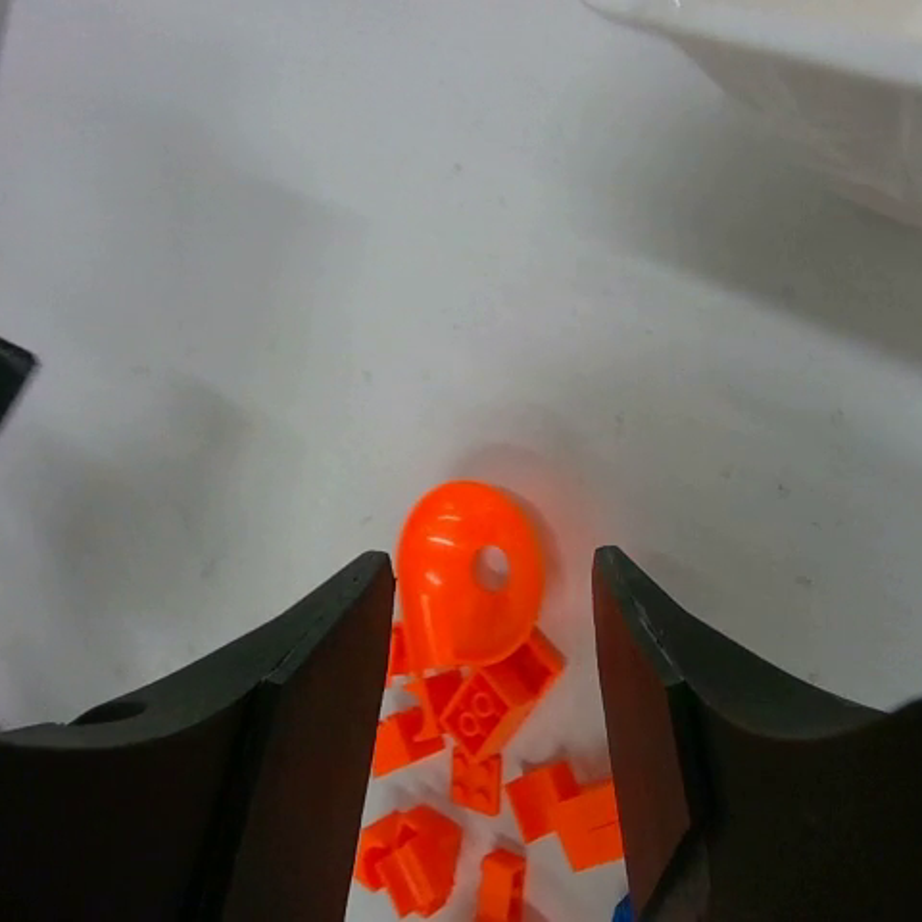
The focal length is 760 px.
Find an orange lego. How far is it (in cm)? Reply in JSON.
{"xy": [546, 786], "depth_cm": 19.4}
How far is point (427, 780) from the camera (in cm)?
22.5
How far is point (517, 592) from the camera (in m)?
0.190
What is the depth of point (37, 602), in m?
0.367
